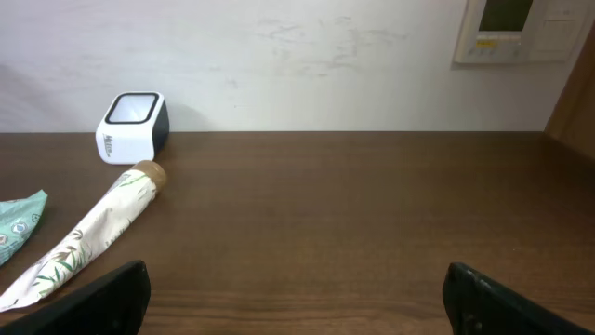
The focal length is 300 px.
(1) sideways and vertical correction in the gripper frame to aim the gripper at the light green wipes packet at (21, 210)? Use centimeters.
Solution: 30.9 left, 11.4 down
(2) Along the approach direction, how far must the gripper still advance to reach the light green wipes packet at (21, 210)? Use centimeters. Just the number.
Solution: 21.2
